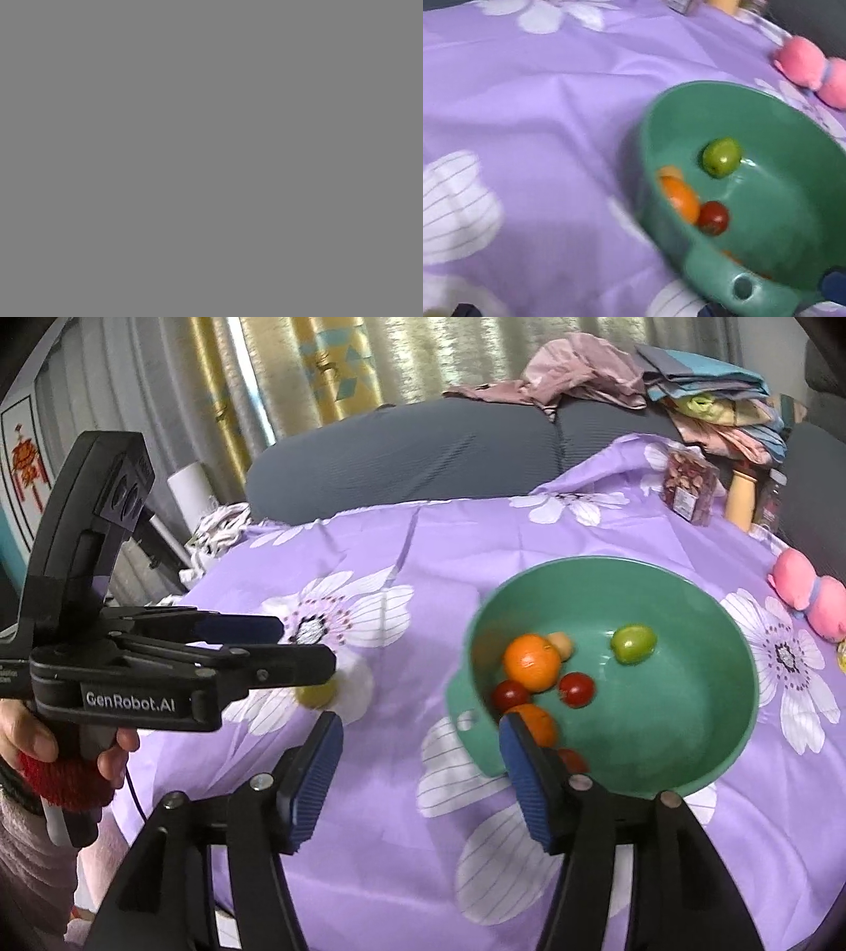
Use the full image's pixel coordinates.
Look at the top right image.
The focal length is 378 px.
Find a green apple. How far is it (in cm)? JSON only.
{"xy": [721, 156], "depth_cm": 31.9}
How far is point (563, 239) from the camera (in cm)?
24.3
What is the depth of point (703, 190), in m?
0.32
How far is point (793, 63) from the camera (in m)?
0.52
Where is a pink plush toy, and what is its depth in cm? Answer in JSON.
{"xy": [821, 71], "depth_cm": 51.1}
